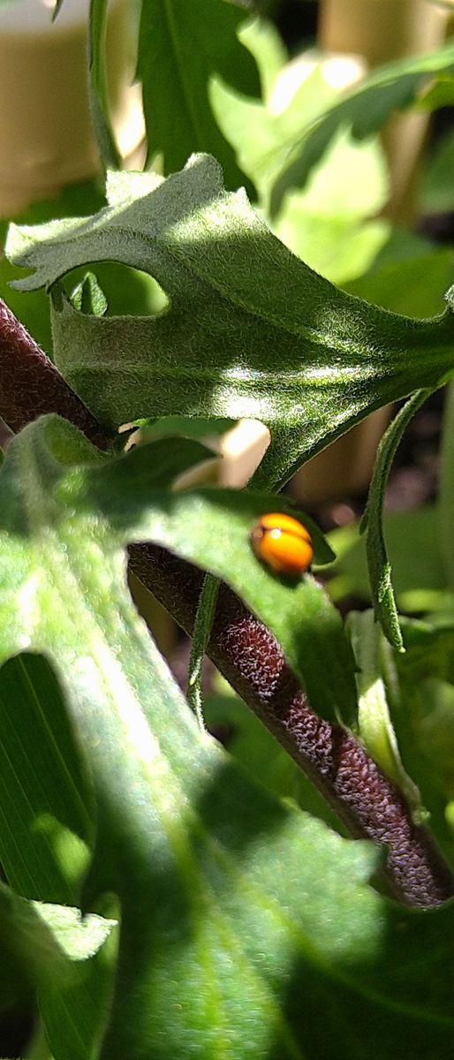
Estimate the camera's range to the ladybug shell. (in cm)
11.3 centimetres
